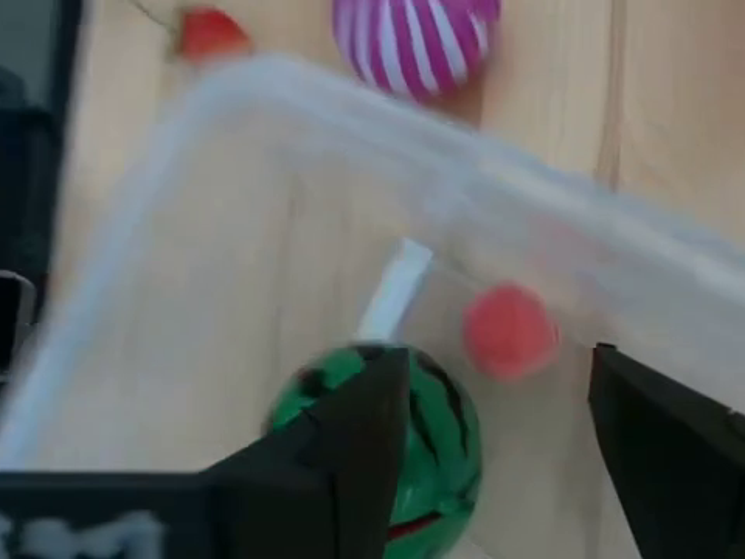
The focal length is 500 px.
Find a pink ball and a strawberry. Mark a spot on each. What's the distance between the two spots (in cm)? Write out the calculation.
Pink ball: at (413, 44), depth ≈ 14.9 cm
Strawberry: at (214, 39), depth ≈ 18.7 cm
Difference across the image ≈ 8.0 cm
Depth difference = 18.7 - 14.9 = 3.8 cm
Distance = √(difference across the image² + depth difference²) = √(8.0² + 3.8²) = 8.9 cm
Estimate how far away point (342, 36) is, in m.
0.155
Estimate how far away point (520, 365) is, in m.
0.156
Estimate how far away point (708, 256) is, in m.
0.151
